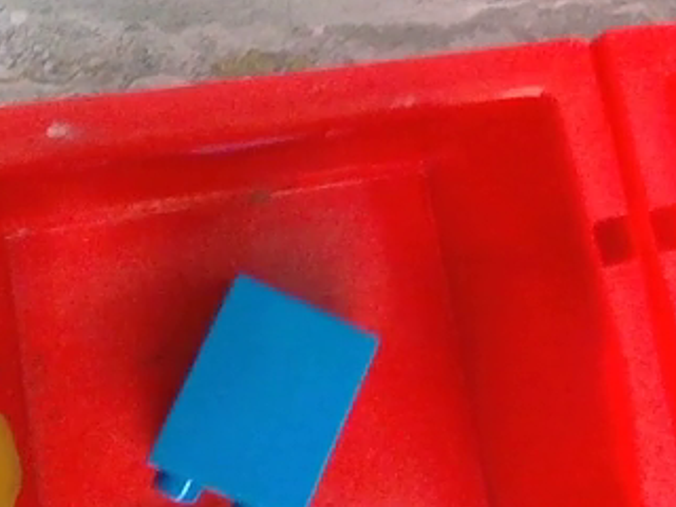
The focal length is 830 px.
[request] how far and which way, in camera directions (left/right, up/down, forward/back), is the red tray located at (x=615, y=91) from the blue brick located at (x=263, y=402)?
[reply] right 62 millimeters, up 58 millimeters, back 20 millimeters
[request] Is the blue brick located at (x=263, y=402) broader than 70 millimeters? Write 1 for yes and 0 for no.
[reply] 0
